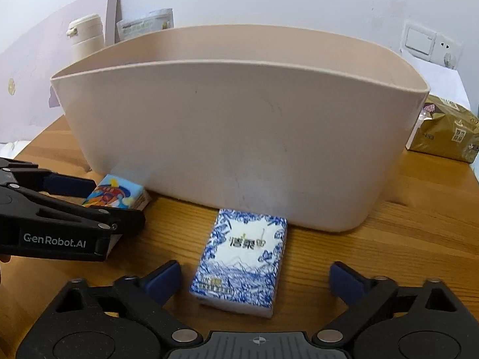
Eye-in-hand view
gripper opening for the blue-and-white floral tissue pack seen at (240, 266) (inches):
2
